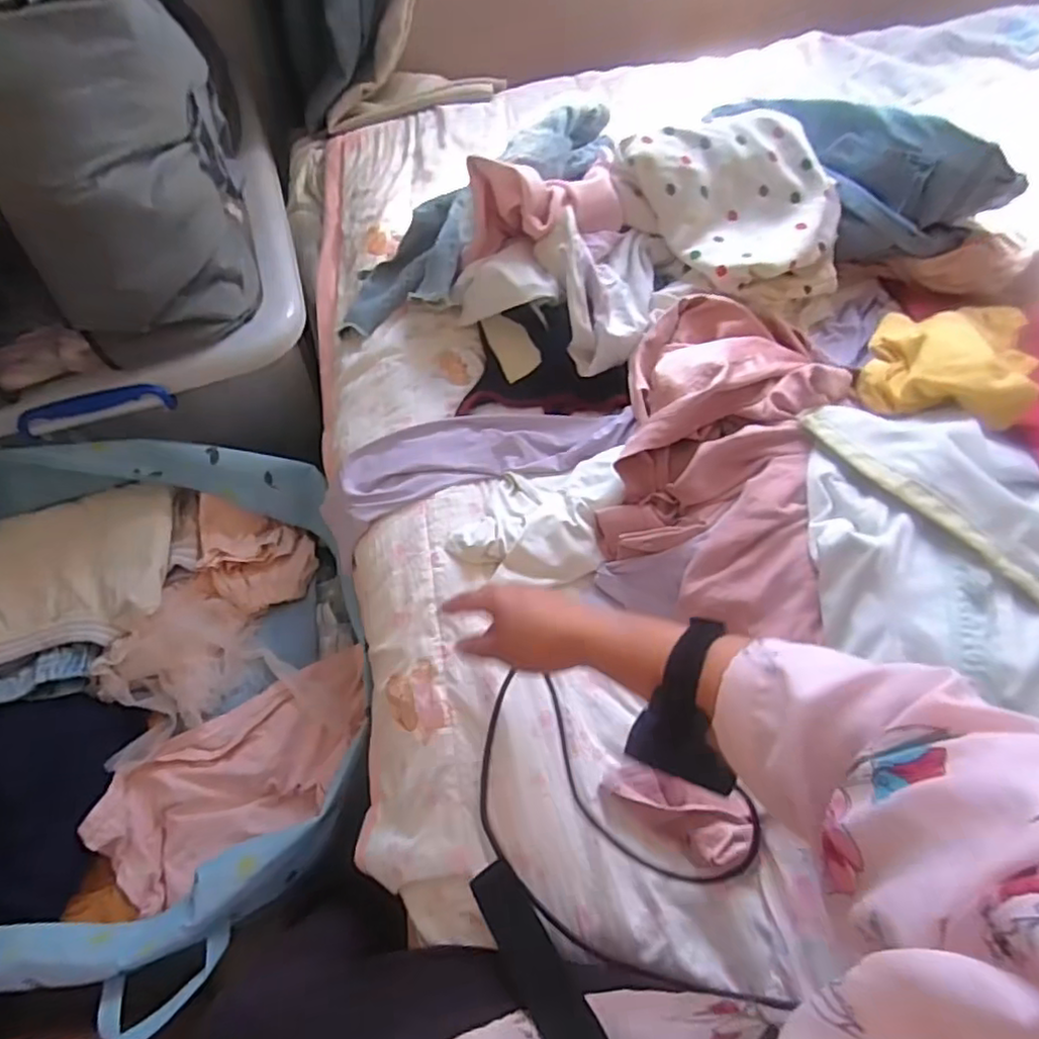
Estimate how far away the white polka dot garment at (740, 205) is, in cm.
71.0
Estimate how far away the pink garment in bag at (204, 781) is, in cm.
72.1
